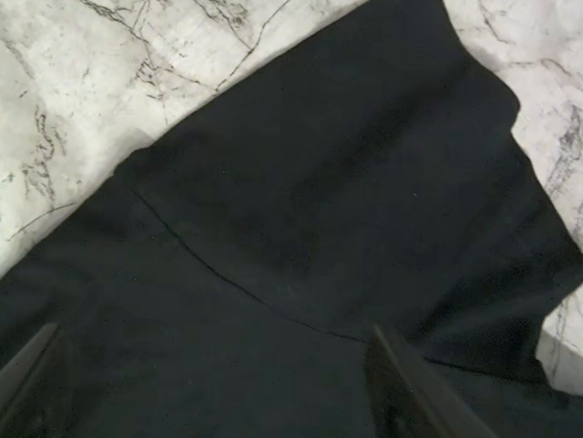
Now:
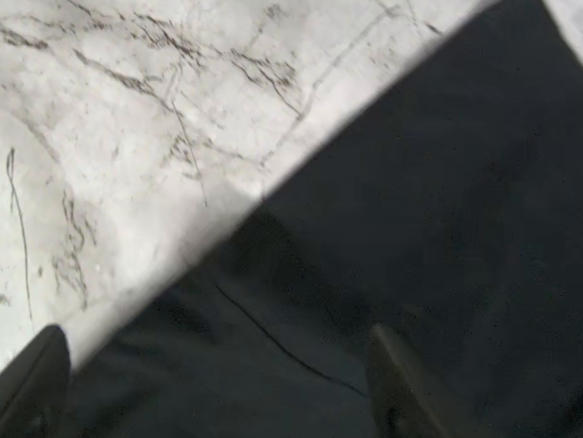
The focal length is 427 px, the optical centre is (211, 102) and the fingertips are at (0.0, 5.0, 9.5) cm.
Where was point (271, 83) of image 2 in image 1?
[226, 20]
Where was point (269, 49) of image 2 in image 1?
out of view
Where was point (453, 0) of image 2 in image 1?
out of view
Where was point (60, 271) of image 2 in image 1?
[30, 178]
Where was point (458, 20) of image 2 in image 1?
out of view
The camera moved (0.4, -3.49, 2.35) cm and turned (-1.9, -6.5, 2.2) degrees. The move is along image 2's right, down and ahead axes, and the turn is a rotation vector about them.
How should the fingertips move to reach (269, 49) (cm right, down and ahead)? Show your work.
Match in image 1: out of view, so can't triangulate
Depth ~ 16.9 cm
Right of the camera ~ 2.3 cm
Down from the camera ~ -1.9 cm
Offset = (right, down, depth) - fingertips = (2.3, -1.9, 16.9) - (0.0, 5.0, 9.5) = (2.3, -6.9, 7.4) cm
Would closing now pinch that exact spot? no
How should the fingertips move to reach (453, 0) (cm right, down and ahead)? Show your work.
Match in image 1: out of view, so can't triangulate
Depth ~ 17.2 cm
Right of the camera ~ 9.7 cm
Down from the camera ~ -3.8 cm
Offset = (right, down, depth) - fingertips = (9.7, -3.8, 17.2) - (0.0, 5.0, 9.5) = (9.7, -8.8, 7.7) cm
Would closing now pinch that exact spot? no
